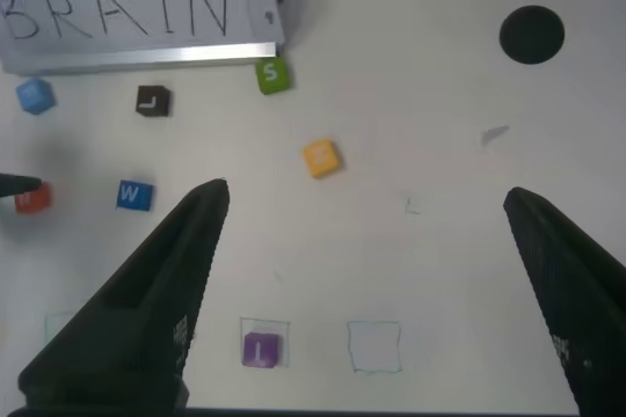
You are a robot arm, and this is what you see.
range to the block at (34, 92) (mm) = 421
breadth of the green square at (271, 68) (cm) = 3
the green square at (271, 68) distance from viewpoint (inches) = 15
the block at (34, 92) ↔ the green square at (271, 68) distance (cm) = 28
